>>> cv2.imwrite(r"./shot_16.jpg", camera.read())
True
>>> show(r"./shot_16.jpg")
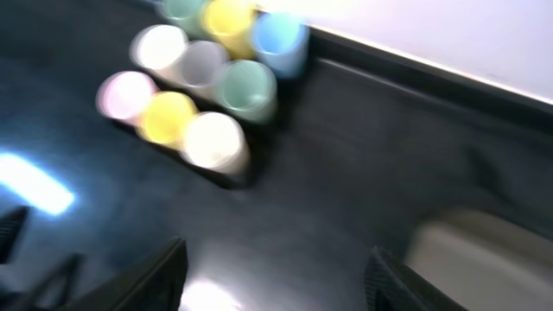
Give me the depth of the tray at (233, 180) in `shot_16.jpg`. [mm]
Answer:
420 mm
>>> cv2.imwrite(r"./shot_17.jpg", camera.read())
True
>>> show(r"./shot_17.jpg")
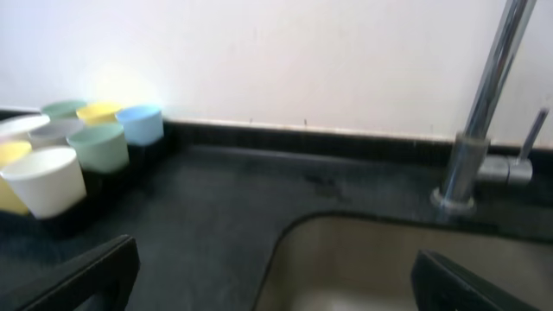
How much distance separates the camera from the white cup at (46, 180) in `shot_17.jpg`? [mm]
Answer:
326 mm
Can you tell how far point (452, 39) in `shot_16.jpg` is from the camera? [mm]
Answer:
343 mm
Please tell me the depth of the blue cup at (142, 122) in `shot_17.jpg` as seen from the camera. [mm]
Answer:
473 mm
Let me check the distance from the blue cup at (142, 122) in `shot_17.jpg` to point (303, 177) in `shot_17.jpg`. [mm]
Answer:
282 mm
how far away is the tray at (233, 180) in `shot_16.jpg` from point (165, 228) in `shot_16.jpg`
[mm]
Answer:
133 mm
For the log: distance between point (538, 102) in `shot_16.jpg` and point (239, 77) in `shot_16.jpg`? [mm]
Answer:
388 mm
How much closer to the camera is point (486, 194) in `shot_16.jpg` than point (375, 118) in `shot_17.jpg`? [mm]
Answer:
82 mm
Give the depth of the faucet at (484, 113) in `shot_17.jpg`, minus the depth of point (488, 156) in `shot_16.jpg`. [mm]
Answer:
-66 mm
